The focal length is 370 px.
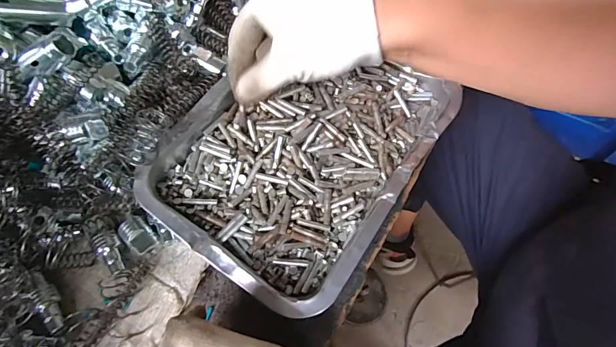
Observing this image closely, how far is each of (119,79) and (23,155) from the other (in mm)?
97

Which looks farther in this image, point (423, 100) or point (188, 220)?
point (423, 100)

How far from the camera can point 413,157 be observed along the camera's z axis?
0.989 feet

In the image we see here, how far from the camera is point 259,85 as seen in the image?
10.75 inches

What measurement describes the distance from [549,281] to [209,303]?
0.889 feet

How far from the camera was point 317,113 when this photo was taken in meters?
0.310

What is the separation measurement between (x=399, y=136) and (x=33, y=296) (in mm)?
309

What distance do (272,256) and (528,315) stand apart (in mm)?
224

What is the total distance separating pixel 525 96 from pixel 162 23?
0.334 m

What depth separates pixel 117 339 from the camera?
0.901ft

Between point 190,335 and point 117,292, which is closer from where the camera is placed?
point 190,335

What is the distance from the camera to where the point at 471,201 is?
0.486 m

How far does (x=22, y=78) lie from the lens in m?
0.295

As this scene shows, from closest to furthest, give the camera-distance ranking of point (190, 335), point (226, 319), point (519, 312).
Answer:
point (190, 335), point (226, 319), point (519, 312)

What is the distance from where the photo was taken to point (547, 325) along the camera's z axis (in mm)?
257

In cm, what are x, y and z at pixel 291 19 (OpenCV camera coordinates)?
(-1.1, -10.8, 26.0)

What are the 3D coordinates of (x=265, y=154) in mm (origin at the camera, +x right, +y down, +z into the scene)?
(-35, -16, 305)

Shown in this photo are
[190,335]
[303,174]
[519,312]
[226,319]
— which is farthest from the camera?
[519,312]

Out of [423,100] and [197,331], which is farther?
[423,100]

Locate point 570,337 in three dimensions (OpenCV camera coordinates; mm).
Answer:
(158, 99, 225)

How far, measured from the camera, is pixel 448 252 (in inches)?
34.36

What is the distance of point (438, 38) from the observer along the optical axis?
253 mm

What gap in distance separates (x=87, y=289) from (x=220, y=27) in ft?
0.873
